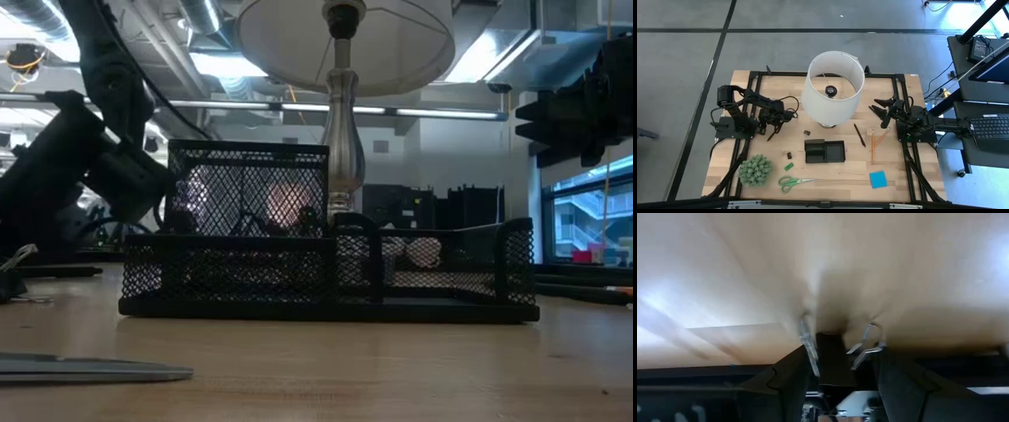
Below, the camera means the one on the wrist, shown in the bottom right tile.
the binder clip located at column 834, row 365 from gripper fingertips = 29mm.
